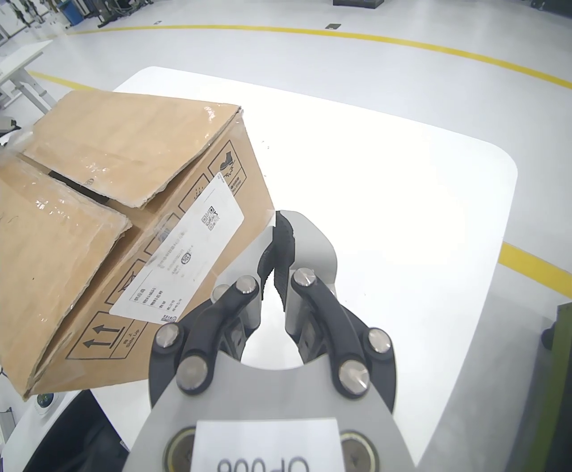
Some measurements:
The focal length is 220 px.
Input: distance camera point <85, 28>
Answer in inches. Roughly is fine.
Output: About 146 inches.
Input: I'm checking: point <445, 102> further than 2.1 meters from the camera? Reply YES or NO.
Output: NO.
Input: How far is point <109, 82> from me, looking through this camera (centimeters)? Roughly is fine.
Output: About 216 centimeters.
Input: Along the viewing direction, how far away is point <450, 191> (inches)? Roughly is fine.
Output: About 11 inches.
